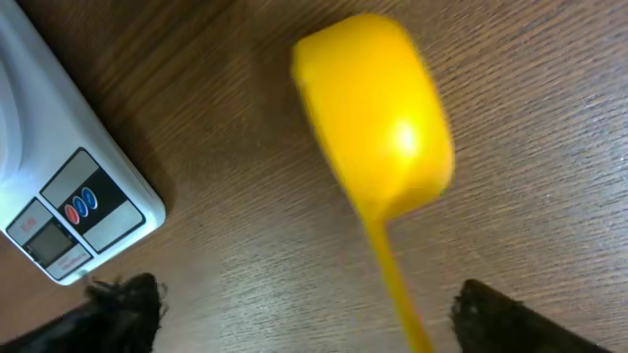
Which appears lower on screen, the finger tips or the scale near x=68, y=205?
the finger tips
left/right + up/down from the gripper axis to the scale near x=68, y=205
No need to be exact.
left by 16 cm, down by 3 cm
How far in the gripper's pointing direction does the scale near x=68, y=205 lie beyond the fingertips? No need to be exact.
11 cm
